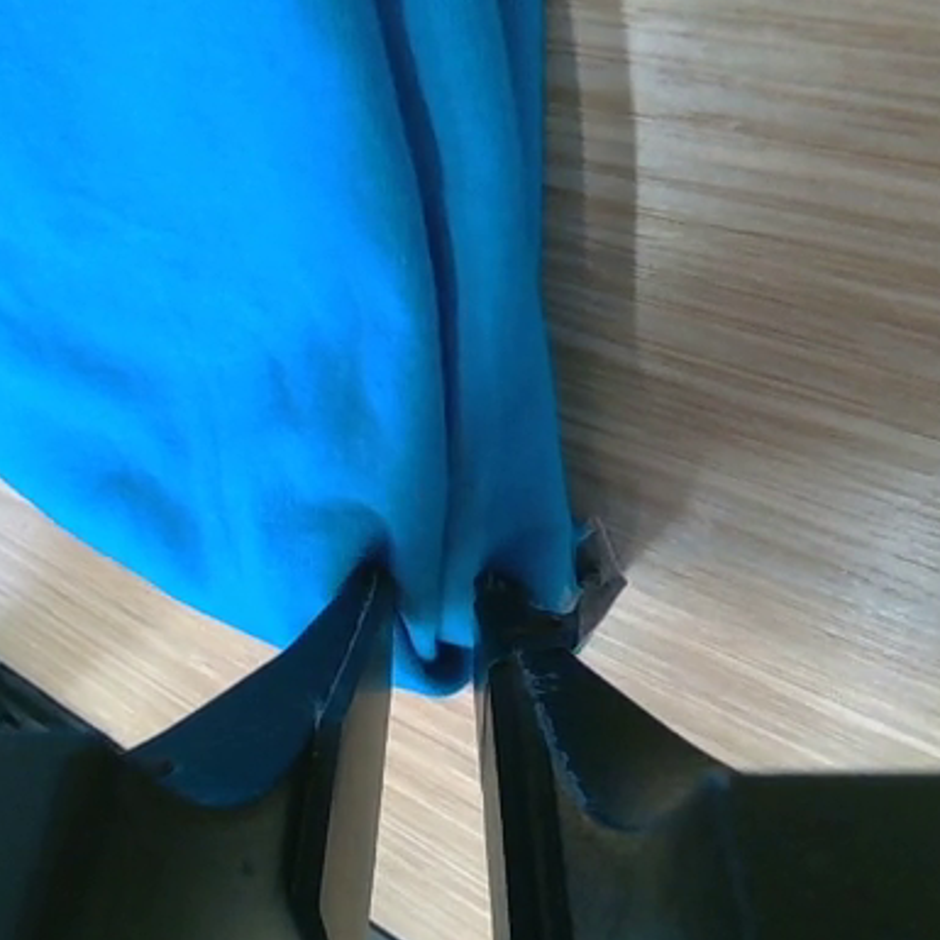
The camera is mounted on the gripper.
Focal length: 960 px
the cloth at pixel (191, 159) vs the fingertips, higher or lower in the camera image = higher
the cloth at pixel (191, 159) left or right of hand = left
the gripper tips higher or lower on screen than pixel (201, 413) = lower
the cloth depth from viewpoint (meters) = 0.12
